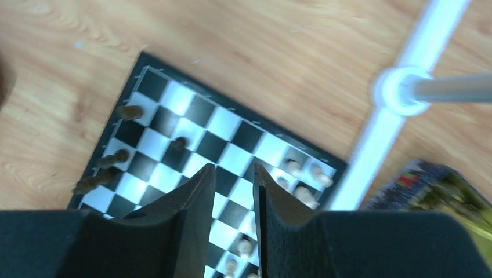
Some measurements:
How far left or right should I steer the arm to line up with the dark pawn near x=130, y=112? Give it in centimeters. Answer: left 11.6 cm
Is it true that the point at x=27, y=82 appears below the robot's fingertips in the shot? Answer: no
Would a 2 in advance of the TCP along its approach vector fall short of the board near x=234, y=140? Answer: yes
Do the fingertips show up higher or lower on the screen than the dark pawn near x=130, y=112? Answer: lower
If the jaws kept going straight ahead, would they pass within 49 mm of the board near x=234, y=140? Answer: no
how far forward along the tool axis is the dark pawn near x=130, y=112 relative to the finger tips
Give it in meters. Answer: around 0.113 m
